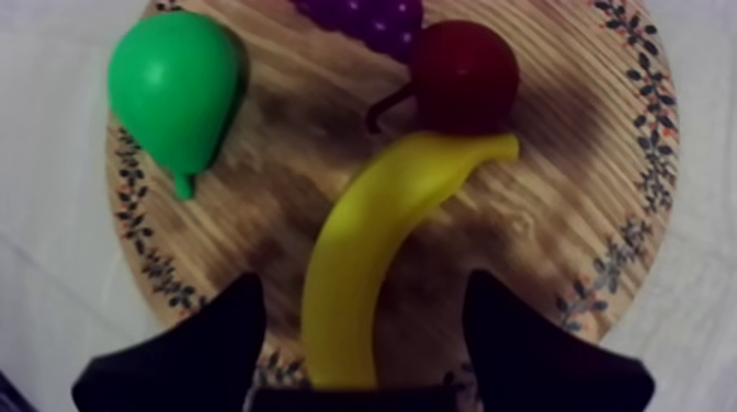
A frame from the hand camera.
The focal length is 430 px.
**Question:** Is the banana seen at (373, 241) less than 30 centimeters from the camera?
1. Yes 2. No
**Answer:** 1.

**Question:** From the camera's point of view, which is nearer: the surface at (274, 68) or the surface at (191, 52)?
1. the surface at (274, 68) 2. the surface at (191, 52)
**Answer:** 2.

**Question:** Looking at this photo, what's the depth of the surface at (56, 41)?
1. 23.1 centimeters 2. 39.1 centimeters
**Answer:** 1.

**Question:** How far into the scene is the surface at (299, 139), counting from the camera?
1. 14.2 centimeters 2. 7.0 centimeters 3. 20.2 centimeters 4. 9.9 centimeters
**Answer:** 3.

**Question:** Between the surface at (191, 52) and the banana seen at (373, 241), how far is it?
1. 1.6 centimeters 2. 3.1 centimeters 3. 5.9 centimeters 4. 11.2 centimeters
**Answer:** 4.

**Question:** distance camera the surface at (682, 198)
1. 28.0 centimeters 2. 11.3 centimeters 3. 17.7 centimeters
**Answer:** 3.

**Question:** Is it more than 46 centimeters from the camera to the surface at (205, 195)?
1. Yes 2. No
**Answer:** 2.

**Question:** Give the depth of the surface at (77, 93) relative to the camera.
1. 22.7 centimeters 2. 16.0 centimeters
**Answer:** 1.

